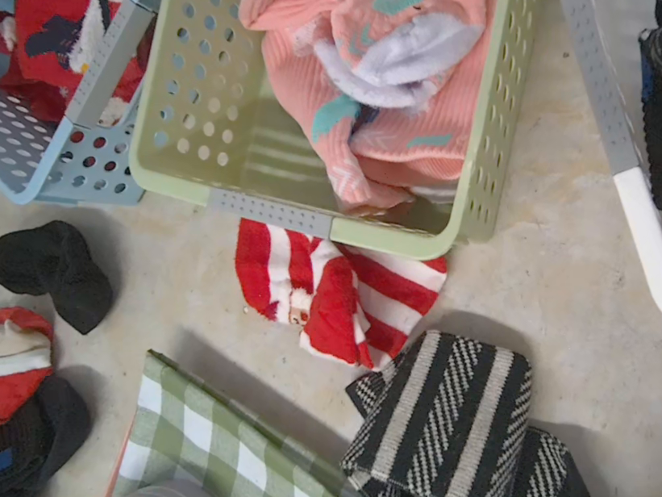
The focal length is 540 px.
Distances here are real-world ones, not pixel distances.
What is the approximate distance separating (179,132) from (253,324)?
0.414 ft

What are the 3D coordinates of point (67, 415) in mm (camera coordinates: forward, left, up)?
(457, 183, -112)

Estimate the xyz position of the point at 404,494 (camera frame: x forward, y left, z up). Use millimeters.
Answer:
(308, -44, -129)

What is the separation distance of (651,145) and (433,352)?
0.153 metres

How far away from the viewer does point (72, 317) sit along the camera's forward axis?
462 millimetres

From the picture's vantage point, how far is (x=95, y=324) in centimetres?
46.6

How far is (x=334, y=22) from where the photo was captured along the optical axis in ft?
0.914

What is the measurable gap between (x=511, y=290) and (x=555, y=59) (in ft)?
0.417

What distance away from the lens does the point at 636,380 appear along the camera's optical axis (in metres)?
0.256

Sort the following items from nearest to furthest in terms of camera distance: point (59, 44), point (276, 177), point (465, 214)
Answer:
1. point (465, 214)
2. point (276, 177)
3. point (59, 44)

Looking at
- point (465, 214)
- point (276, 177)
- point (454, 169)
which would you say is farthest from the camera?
point (276, 177)

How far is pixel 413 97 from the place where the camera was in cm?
28.9

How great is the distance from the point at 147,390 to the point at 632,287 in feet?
1.069

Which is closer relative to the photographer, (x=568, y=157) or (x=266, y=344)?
(x=568, y=157)

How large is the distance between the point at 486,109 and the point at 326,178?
0.154 metres

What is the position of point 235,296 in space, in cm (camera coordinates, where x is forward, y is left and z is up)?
(40.6, 6.1, -3.1)

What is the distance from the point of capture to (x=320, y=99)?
1.039ft

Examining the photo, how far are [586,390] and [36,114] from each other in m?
0.460

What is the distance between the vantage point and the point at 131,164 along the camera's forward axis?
34.0 centimetres

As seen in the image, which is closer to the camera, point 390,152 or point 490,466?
point 490,466

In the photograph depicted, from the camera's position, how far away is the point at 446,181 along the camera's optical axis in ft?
0.964

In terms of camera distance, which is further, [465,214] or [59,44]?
[59,44]

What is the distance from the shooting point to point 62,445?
1.497ft
